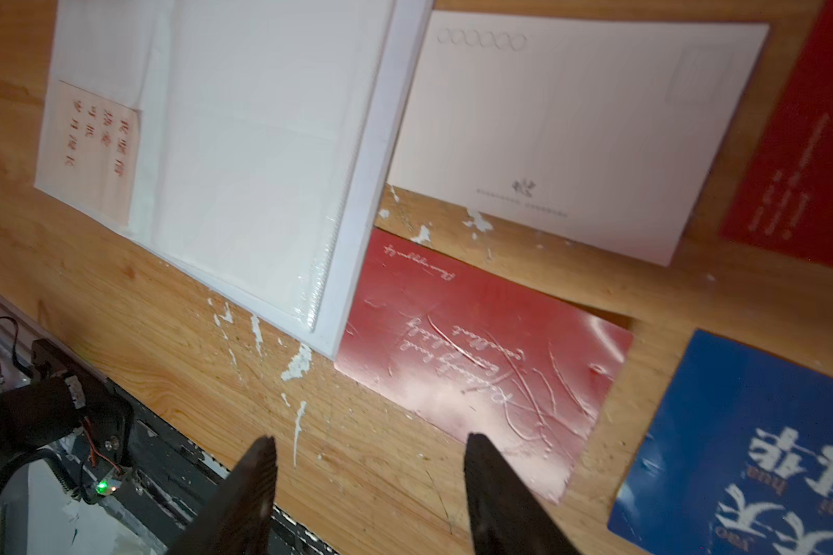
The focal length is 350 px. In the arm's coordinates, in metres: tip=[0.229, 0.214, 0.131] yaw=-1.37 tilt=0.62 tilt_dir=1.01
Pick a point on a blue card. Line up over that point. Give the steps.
Blue card: at (758, 454)
Where the gripper would land: (468, 343)
Gap right in the picture ≈ 0.122 m
Gap up in the picture ≈ -0.028 m
Picture right, in the arm's axes = (cos(yaw), sin(yaw)) = (cos(-1.37), sin(-1.37)) = (0.199, -0.980)
Picture up, in the arm's axes = (-sin(yaw), cos(yaw)) = (0.980, 0.199)
Move = gap right * picture right + gap up * picture up = 0.122 * (0.199, -0.980) + (-0.028) * (0.980, 0.199) = (-0.003, -0.125) m
Goal = tip + move = (0.229, 0.214) + (-0.003, -0.125) = (0.226, 0.089) m
Distance to move = sqrt((-0.003)^2 + (-0.125)^2) = 0.125 m
Lined up already (within 0.02 m)? 0.125 >= 0.02, so no
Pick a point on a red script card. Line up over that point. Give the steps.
Red script card: at (483, 356)
Where the gripper would land: (468, 343)
Gap right in the picture ≈ 0.009 m
Gap up in the picture ≈ -0.006 m
Picture right, in the arm's axes = (cos(yaw), sin(yaw)) = (cos(-1.37), sin(-1.37)) = (0.199, -0.980)
Picture up, in the arm's axes = (-sin(yaw), cos(yaw)) = (0.980, 0.199)
Move = gap right * picture right + gap up * picture up = 0.009 * (0.199, -0.980) + (-0.006) * (0.980, 0.199) = (-0.004, -0.010) m
Goal = tip + move = (0.229, 0.214) + (-0.004, -0.010) = (0.225, 0.204) m
Distance to move = sqrt((-0.004)^2 + (-0.010)^2) = 0.011 m
Lined up already (within 0.02 m)? 0.011 < 0.02, so yes
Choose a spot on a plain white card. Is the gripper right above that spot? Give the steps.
Plain white card: at (575, 131)
Where the gripper would land: (468, 343)
Gap right in the picture ≈ 0.050 m
Gap up in the picture ≈ 0.105 m
Picture right, in the arm's axes = (cos(yaw), sin(yaw)) = (cos(-1.37), sin(-1.37)) = (0.199, -0.980)
Picture up, in the arm's axes = (-sin(yaw), cos(yaw)) = (0.980, 0.199)
Move = gap right * picture right + gap up * picture up = 0.050 * (0.199, -0.980) + 0.105 * (0.980, 0.199) = (0.113, -0.028) m
Goal = tip + move = (0.229, 0.214) + (0.113, -0.028) = (0.342, 0.186) m
Distance to move = sqrt(0.113^2 + (-0.028)^2) = 0.116 m
Lined up (within 0.02 m)? 0.116 >= 0.02, so no
